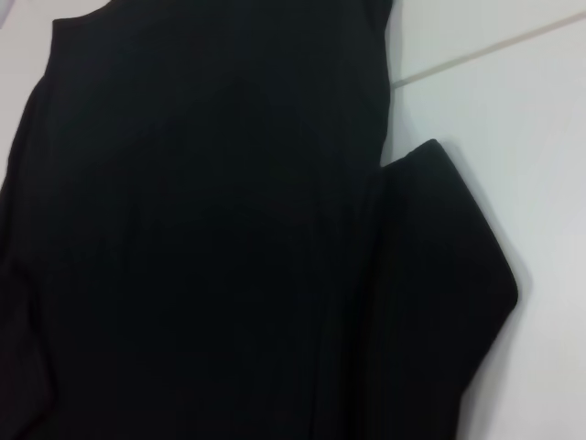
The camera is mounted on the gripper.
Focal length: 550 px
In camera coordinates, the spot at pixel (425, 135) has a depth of 32.9 centimeters.
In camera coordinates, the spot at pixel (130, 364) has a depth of 36.5 centimeters.
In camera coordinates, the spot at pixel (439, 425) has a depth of 24.7 centimeters.
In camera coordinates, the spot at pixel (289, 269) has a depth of 32.9 centimeters.
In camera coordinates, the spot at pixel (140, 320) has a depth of 37.8 centimeters.
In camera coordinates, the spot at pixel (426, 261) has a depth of 27.9 centimeters.
